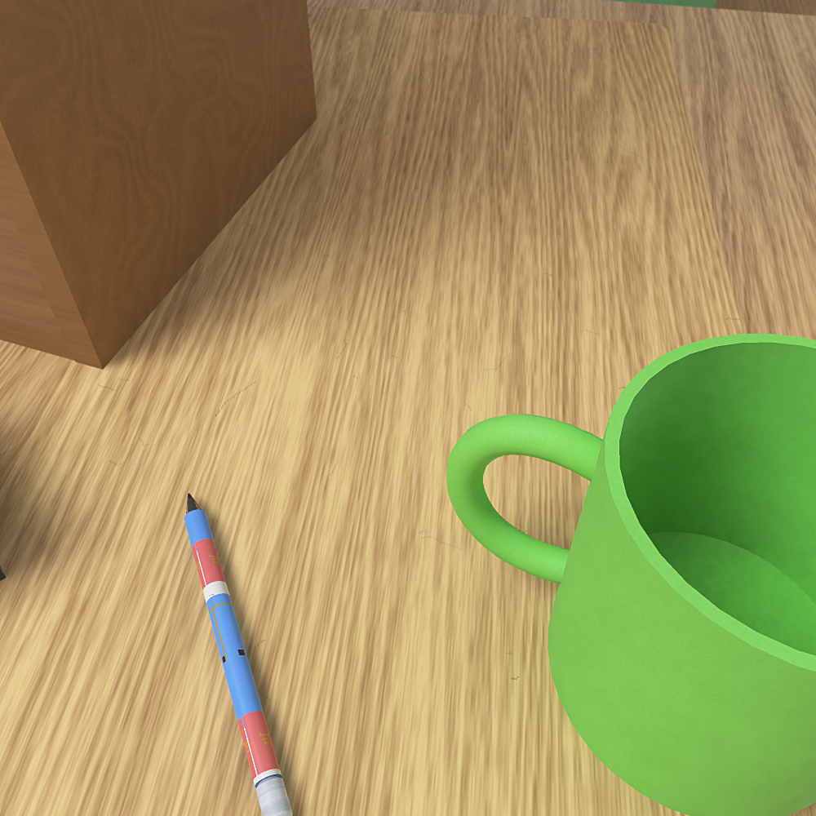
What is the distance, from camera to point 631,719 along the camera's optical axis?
181 mm

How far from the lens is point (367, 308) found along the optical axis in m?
0.33

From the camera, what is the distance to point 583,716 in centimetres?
20.4

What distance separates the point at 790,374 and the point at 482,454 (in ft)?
0.26

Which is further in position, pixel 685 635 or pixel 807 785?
pixel 807 785

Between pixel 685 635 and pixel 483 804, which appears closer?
pixel 685 635

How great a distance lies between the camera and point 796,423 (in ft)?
0.67

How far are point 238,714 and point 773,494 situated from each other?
160 mm

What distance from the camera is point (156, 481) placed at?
0.27 meters

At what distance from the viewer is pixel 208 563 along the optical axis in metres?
0.24

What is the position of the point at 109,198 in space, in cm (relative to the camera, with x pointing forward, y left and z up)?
(27.9, 10.6, 7.4)

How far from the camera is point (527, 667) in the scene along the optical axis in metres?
0.22

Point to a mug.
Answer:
[727,534]

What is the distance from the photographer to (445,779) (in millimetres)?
203

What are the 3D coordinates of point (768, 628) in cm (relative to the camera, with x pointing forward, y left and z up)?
(22.7, -10.4, -6.4)

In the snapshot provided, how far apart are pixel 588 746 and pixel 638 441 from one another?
0.08 meters

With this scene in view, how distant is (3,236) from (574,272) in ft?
0.81
